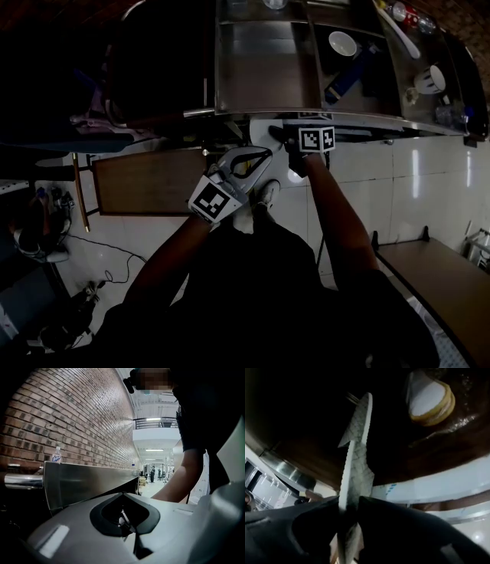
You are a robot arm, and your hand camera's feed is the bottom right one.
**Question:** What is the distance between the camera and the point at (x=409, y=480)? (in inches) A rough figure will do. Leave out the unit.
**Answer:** 4

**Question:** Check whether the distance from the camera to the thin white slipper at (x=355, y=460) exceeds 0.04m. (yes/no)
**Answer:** Yes.

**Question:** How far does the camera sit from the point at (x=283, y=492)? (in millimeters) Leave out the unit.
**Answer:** 1932

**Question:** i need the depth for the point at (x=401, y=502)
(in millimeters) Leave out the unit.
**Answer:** 114

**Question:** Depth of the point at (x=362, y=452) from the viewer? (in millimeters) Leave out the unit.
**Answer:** 100

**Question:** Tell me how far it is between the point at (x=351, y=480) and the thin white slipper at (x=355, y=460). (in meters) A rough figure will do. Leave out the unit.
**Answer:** 0.02

